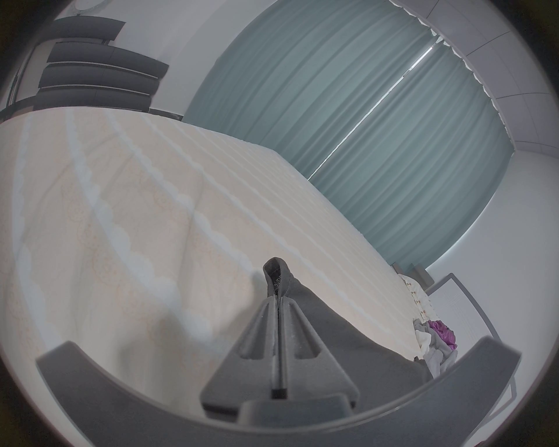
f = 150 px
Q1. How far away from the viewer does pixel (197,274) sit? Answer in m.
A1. I'd say 0.108 m.

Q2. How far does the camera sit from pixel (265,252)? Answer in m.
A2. The depth is 0.185 m.

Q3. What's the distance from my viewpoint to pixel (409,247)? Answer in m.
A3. 1.278 m, roughly.

